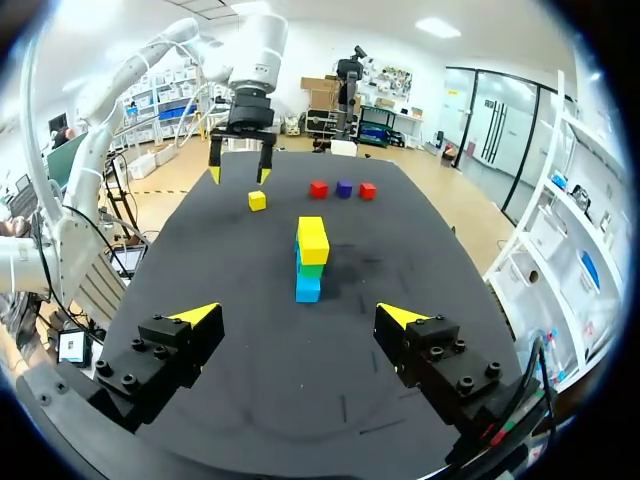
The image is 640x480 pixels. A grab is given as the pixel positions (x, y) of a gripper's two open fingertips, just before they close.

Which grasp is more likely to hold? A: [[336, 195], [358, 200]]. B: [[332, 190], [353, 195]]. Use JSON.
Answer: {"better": "B", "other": "misses"}

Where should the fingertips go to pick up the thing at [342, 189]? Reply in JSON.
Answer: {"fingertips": [[332, 189], [354, 193]]}

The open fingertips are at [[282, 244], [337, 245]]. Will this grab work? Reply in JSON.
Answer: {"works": true}

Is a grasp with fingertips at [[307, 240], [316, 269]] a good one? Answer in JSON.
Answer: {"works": false, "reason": "finger_hits_object"}

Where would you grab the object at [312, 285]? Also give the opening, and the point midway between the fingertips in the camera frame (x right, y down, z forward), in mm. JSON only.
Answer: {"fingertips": [[291, 252], [331, 254]], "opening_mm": 53, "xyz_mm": [7, 27, 277]}

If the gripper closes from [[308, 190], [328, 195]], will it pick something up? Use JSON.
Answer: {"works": true}

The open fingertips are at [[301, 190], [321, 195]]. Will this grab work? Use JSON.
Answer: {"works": false, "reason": "finger_hits_object"}

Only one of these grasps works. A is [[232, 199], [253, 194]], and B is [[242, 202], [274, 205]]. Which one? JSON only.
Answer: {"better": "B", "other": "misses"}

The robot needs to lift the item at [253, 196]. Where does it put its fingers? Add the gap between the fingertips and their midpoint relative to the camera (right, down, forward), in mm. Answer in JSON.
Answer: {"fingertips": [[245, 206], [268, 201]], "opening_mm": 53, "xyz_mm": [-107, -63, 452]}

